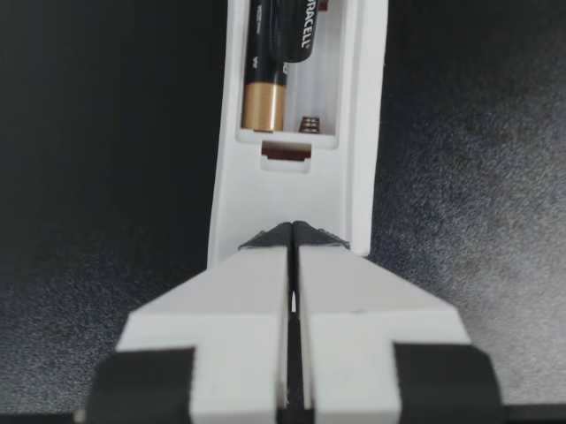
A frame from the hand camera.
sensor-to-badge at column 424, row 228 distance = badge not visible
can see the bare metal coil spring = yes
the spot at column 472, row 209–the spot at column 86, row 159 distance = 0.14 m
the spot at column 379, row 99 depth (from camera) = 0.20 m
